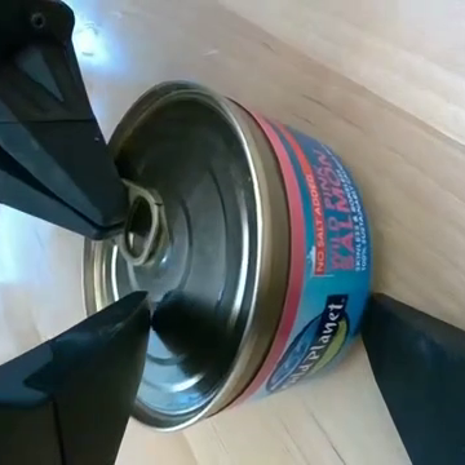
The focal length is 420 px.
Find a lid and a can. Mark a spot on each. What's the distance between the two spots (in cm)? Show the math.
Lid: at (190, 150), depth ≈ 10.0 cm
Can: at (253, 279), depth ≈ 8.2 cm
Offset across the image ≈ 3.2 cm
Depth offset = 10.0 - 8.2 = 1.8 cm
Distance = sqrt(offset across the image^2 + depth offset^2) = sqrt(3.2^2 + 1.8^2) = 3.7 cm
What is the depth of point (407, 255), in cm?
10.0
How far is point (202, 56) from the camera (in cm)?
16.0
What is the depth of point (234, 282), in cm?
8.6
